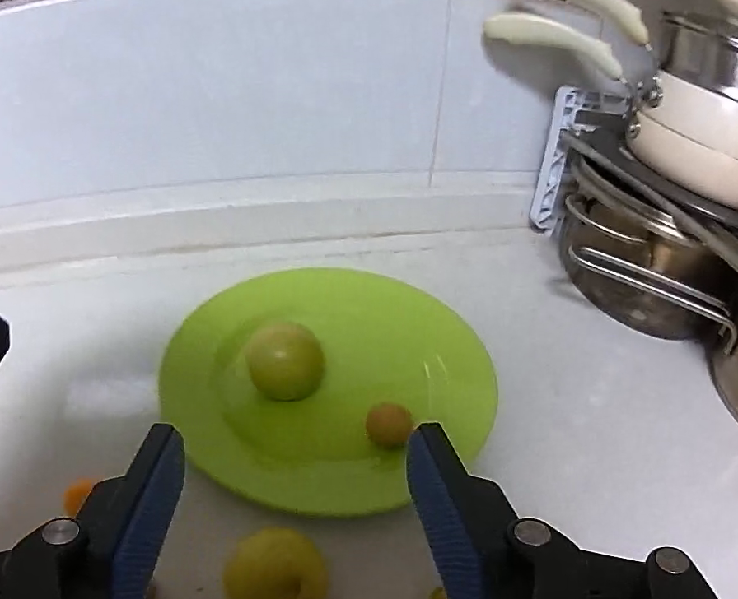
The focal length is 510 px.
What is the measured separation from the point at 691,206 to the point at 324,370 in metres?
0.308

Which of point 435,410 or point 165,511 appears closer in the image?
point 165,511

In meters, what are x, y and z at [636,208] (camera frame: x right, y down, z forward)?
(0.220, -0.072, 0.369)

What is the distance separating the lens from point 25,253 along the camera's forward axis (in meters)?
0.400

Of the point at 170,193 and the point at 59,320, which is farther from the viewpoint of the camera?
the point at 170,193

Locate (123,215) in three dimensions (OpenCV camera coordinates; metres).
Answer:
(-0.219, -0.077, 0.416)

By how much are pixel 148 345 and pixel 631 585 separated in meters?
0.349

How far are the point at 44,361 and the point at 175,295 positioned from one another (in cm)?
12.4

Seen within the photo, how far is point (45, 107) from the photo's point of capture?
34.4 cm

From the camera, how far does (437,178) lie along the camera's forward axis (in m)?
0.505

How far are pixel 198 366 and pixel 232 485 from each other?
0.098 meters

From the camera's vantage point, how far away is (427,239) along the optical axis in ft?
1.678

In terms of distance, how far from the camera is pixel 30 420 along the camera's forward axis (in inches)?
10.84

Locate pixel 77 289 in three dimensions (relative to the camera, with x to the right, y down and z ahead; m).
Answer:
(-0.253, -0.009, 0.392)

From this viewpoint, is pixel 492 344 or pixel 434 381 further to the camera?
pixel 492 344

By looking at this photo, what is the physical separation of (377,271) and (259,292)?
0.118m

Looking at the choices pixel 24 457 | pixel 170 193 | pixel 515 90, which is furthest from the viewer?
pixel 515 90

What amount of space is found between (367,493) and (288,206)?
0.287 m

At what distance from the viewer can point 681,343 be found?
1.360 ft

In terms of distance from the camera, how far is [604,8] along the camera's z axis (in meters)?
0.342

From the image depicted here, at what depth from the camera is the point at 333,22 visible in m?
0.382

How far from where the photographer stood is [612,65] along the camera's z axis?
372 millimetres

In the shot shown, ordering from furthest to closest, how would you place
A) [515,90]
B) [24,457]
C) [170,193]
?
[515,90]
[170,193]
[24,457]
